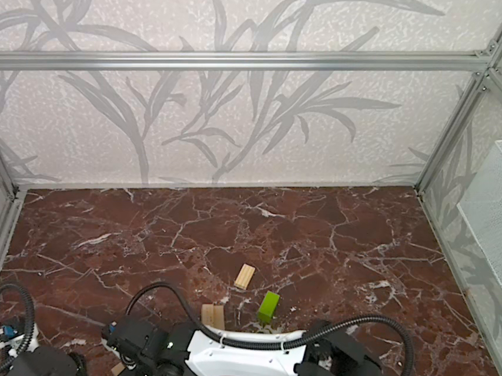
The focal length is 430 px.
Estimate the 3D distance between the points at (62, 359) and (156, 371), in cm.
18.5
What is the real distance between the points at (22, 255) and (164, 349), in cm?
60.2
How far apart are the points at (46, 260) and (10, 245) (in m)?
0.107
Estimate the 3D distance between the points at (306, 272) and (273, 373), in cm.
54.2
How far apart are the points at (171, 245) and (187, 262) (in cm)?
6.6
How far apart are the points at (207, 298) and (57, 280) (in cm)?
36.4
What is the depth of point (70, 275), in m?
1.053
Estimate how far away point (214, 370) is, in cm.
61.6
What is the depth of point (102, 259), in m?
1.084
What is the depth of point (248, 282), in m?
1.031
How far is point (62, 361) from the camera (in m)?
0.519
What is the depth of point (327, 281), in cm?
104.5
